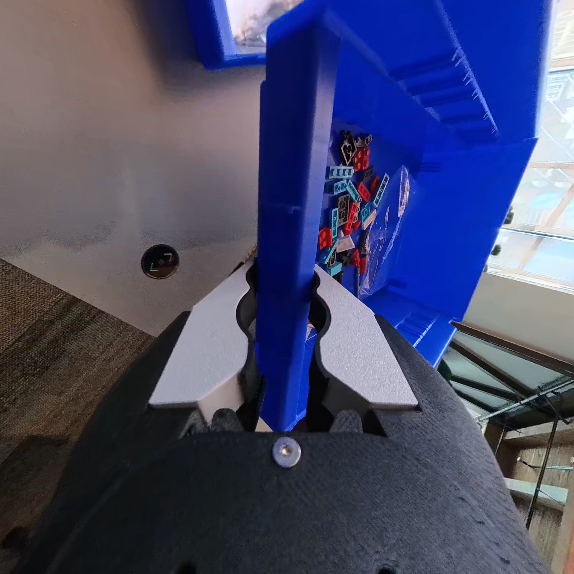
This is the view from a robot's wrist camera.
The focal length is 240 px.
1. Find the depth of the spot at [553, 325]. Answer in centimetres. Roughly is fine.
roughly 347 centimetres
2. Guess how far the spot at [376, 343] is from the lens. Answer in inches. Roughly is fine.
roughly 3 inches
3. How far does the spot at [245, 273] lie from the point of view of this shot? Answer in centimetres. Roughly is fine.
roughly 12 centimetres
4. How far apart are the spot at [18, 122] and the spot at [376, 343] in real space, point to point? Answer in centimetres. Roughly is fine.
roughly 23 centimetres
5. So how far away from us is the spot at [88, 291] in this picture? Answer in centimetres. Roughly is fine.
roughly 20 centimetres
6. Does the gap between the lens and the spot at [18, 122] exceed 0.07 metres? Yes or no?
yes
